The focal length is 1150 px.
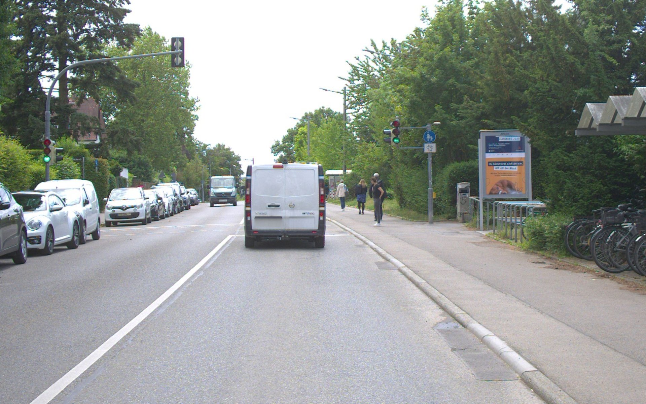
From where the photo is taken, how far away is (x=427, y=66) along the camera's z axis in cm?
4259

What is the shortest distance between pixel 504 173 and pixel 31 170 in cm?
1700

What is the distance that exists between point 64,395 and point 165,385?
0.83m

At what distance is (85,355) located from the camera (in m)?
10.0

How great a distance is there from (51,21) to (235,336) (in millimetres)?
67297

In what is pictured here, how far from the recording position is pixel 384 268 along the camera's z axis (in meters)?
19.8

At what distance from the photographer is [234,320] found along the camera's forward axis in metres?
12.6

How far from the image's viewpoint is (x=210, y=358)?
391 inches

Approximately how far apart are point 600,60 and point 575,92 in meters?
0.86

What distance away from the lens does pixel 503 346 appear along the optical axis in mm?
10320

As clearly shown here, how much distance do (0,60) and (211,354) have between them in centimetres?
2322

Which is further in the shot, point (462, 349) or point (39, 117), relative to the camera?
point (39, 117)

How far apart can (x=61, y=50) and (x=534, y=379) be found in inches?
2754

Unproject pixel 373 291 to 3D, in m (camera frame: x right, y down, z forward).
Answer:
(0.73, 1.29, 15.94)

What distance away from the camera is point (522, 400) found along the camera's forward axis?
8123 millimetres

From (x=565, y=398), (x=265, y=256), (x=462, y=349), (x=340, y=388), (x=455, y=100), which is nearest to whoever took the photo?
(x=565, y=398)

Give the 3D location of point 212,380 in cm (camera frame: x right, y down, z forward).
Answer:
(-83, 139, 883)

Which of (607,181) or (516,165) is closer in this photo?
(607,181)

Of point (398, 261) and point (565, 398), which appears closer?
point (565, 398)

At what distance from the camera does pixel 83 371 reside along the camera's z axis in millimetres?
9193

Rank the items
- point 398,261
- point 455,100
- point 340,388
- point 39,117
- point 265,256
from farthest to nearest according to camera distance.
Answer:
point 39,117
point 455,100
point 265,256
point 398,261
point 340,388

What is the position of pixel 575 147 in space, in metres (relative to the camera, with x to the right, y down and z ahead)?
(5.13, -1.01, 23.20)

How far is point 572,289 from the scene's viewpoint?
15.6m
